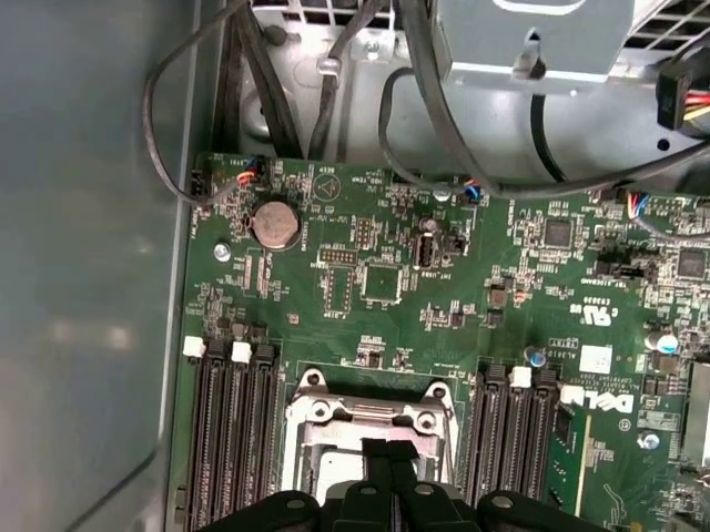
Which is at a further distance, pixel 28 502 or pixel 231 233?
pixel 231 233

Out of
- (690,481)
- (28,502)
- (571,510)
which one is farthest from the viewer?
(690,481)

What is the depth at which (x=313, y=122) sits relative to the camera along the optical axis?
210 mm

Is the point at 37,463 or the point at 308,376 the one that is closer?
the point at 37,463

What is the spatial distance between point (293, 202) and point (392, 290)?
59 mm

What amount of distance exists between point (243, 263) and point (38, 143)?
95mm

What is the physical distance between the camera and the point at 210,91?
204 millimetres

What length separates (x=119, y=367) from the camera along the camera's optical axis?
0.158 meters

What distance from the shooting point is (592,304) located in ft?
0.621

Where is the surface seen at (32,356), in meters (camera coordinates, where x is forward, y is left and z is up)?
(0.116, 0.086, -0.023)

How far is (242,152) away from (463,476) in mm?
181

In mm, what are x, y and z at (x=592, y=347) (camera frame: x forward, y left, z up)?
(189, -103, -33)

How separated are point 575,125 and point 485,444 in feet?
0.493

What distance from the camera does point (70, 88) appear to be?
120 millimetres

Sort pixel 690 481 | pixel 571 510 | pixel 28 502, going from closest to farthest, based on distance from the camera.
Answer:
pixel 28 502, pixel 571 510, pixel 690 481

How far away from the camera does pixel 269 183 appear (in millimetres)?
194

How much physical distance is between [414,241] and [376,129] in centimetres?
5.8

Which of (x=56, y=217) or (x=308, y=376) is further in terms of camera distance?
(x=308, y=376)

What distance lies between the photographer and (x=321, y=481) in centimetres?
18.9

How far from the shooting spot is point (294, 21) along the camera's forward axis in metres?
0.195

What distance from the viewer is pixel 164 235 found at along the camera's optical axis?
18.2 centimetres

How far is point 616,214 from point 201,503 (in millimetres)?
226

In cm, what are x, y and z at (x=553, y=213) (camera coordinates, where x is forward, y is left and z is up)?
(18.9, -8.6, 2.5)
